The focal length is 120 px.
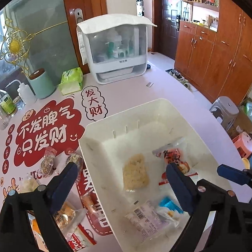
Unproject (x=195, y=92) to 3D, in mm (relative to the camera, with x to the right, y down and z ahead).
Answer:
(1085, -534, 1588)

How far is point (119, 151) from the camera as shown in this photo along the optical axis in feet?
0.986

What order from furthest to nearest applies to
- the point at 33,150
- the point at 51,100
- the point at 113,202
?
the point at 51,100, the point at 33,150, the point at 113,202

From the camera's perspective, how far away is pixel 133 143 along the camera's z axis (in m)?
0.314

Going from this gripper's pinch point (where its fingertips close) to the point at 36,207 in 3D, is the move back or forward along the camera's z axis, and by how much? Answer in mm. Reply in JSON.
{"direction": "back", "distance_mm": 86}

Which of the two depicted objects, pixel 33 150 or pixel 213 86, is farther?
pixel 213 86

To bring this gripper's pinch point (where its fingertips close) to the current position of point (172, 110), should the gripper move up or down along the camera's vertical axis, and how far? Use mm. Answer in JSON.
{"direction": "up", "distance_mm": 81}

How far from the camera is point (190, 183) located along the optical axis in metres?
0.074

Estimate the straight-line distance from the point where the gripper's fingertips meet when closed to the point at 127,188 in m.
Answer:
0.132

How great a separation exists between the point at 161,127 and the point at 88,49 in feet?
1.196

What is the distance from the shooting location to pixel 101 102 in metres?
0.419

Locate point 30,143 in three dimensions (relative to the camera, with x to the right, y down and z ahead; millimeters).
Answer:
(-340, 57, 324)

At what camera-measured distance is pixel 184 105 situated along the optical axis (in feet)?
1.311

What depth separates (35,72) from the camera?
0.394 metres

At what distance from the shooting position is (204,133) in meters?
0.326

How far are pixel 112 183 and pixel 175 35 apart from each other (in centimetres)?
289.0

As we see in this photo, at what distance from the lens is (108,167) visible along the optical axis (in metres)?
0.276

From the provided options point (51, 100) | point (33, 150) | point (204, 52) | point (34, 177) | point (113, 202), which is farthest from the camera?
point (204, 52)

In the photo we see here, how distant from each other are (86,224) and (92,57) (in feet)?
1.672

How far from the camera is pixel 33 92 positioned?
0.445m

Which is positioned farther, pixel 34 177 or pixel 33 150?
pixel 33 150

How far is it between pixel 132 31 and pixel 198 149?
0.452 meters

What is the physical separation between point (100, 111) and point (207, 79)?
1715 mm

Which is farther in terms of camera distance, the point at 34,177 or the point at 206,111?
the point at 206,111

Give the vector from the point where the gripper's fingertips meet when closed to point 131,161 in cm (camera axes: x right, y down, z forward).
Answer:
(1.9, 3.8, 12.9)

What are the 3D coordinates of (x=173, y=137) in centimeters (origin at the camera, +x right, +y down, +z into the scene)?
(13.3, 3.1, 31.5)

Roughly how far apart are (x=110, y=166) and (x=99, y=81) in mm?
348
